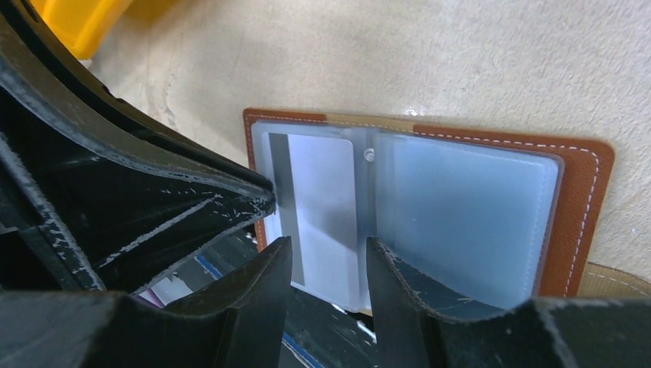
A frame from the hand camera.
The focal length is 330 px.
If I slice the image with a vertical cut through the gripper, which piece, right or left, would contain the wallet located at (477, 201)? right
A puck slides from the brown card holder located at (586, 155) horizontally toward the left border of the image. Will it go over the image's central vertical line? yes
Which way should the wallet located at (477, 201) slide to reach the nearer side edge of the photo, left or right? right
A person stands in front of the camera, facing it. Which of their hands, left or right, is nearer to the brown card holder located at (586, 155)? left
